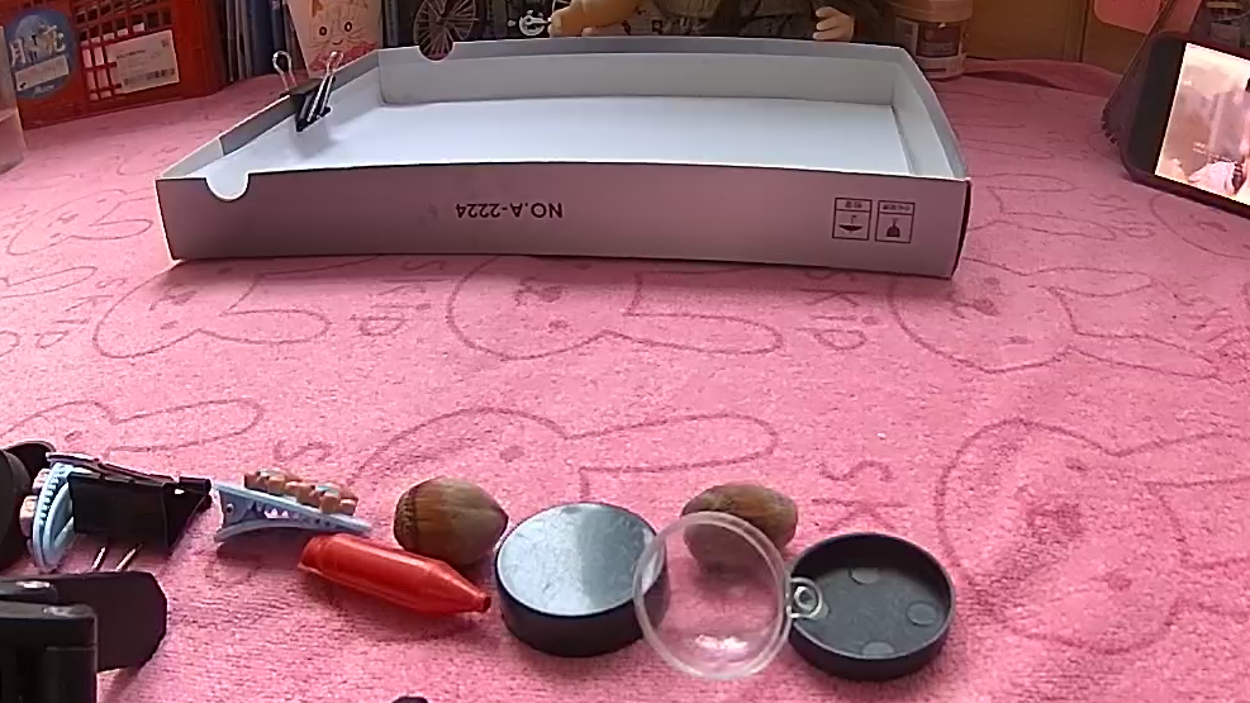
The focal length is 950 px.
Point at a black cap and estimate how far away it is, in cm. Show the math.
Pixel: (575, 580)
Edge pixels: (494, 570), (636, 586)
Size in the image = √((636 - 494)² + (586 - 570)²) = 143 px
Real size ≈ 2.9 cm
Depth = focal length × real size / size in the image = 950 × 2.9 / 143 = 19.3 cm
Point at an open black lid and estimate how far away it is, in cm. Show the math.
Pixel: (873, 606)
Edge pixels: (791, 605), (953, 609)
Size in the image = √((953 - 791)² + (609 - 605)²) = 162 px
Real size ≈ 3.2 cm
Depth = focal length × real size / size in the image = 950 × 3.2 / 162 = 18.8 cm
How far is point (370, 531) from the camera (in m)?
0.201
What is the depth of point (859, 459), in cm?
23.0
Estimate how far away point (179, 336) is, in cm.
27.3
